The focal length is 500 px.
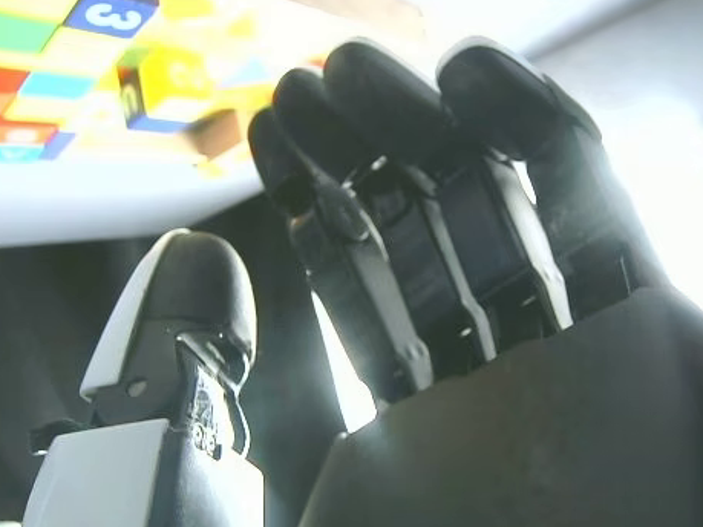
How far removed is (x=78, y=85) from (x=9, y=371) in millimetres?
670

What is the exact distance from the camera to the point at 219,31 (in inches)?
11.74

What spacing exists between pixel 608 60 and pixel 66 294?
821mm

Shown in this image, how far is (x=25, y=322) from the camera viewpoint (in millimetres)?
810

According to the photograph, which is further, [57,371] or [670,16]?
[57,371]

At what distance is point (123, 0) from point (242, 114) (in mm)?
215

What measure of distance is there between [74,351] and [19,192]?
1.201 ft

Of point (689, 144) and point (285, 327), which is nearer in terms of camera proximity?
point (689, 144)

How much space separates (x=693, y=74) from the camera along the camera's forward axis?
343mm

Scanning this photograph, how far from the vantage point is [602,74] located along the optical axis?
394 mm

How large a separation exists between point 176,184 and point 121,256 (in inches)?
12.76

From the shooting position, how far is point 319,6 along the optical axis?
0.251m

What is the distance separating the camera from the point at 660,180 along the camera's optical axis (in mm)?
365

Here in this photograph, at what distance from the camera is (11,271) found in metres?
0.814

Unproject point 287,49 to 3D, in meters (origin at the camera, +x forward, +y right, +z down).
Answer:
(0.334, -0.039, -0.134)

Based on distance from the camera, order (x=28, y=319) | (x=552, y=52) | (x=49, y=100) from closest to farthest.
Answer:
(x=49, y=100) < (x=552, y=52) < (x=28, y=319)

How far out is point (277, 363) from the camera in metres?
0.844

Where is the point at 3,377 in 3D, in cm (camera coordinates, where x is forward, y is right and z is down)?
(78.0, -48.7, 16.3)

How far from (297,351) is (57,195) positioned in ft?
1.245

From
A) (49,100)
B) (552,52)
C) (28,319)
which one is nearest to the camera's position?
(49,100)

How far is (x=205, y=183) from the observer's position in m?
0.671

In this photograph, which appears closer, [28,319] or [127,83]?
[127,83]

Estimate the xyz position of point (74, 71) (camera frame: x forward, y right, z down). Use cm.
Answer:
(25.6, -12.6, -8.8)
